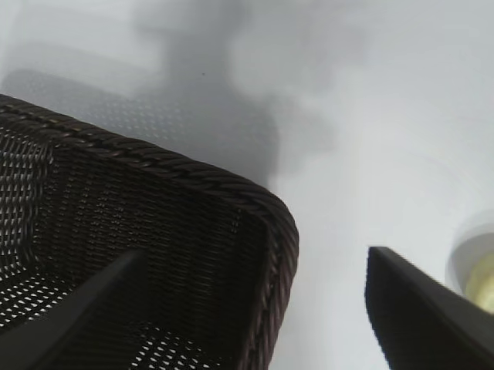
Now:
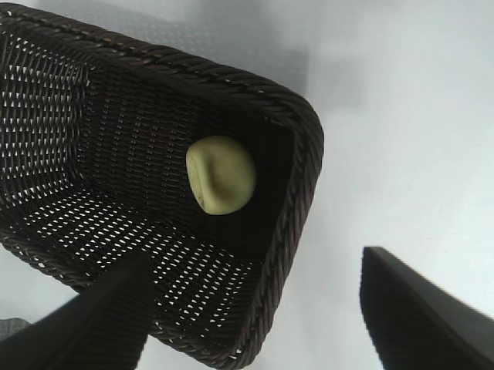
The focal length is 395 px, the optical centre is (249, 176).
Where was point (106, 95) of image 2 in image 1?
[69, 174]
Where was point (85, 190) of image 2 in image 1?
[39, 274]
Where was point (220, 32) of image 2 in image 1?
[192, 116]
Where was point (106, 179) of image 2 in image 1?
[63, 262]
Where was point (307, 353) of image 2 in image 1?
out of view
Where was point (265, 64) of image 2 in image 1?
[237, 148]
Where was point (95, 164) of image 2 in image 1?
[52, 246]
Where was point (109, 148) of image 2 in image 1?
[69, 229]
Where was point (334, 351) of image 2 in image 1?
out of view
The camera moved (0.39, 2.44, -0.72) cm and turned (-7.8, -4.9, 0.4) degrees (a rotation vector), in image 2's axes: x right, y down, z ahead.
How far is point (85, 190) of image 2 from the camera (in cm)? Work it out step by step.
In image 1: (39, 274)
Lens distortion: small
Without the rotation = (39, 274) rotated by (7.8, 4.9, -0.4) degrees = (85, 217)
Parallax in y = 217 - 190 = 27 px
Pixels from centre = 217 - 176 = 41 px
Depth = (focal length * move down - pixels from centre * move ahead) / parallax = (395 * 2.44 - 41 * (-0.72)) / 27 = (963.8 - (-29.52)) / 27 = 993.32 / 27 = 36.8 cm
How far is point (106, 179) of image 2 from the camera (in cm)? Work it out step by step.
In image 1: (63, 262)
Lens distortion: small
Without the rotation = (63, 262) rotated by (7.8, 4.9, -0.4) degrees = (106, 206)
Parallax in y = 206 - 179 = 27 px
Pixels from centre = 206 - 176 = 30 px
Depth = (focal length * move down - pixels from centre * move ahead) / parallax = (395 * 2.44 - 30 * (-0.72)) / 27 = (963.8 - (-21.6)) / 27 = 985.4 / 27 = 36.5 cm
